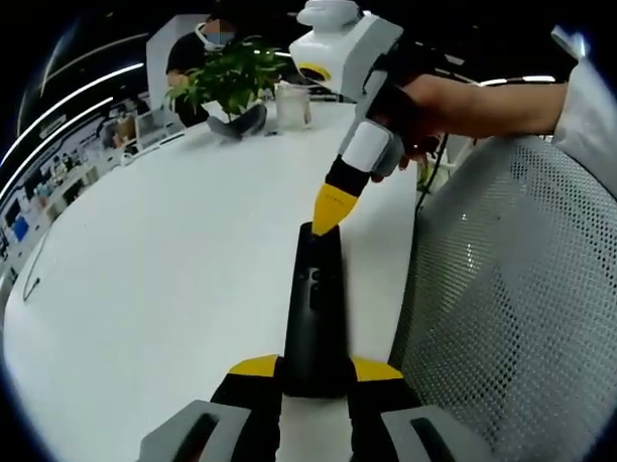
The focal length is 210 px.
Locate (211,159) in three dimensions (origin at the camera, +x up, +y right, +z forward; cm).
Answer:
(16.3, -21.7, 42.4)

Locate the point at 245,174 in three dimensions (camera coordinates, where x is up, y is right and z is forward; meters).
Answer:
(0.095, -0.105, 0.337)

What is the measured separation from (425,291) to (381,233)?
8.0 cm

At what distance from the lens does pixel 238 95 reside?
0.50m

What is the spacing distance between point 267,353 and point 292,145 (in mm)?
426

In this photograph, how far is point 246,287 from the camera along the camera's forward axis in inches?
6.51

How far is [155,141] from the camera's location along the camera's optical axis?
1.94m

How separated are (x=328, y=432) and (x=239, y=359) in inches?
2.92

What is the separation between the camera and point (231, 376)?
2.93 inches

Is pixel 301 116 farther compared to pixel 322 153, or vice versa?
pixel 301 116

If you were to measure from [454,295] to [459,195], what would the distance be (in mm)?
100

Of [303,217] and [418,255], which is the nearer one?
[418,255]

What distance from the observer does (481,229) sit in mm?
118

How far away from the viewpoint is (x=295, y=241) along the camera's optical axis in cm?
20.6

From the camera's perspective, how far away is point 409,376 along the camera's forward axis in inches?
4.09

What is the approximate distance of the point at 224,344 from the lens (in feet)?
0.41

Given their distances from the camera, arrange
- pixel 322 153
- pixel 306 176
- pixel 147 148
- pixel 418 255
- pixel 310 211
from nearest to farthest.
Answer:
pixel 418 255 < pixel 310 211 < pixel 306 176 < pixel 322 153 < pixel 147 148

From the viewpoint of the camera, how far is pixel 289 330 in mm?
124

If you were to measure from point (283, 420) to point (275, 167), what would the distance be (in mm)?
344

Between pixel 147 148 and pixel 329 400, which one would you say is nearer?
pixel 329 400

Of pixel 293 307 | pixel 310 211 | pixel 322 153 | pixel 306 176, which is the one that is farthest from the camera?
pixel 322 153

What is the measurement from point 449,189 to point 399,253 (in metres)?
0.09

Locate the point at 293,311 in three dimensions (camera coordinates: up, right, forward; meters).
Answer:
(-0.052, -0.010, 0.132)
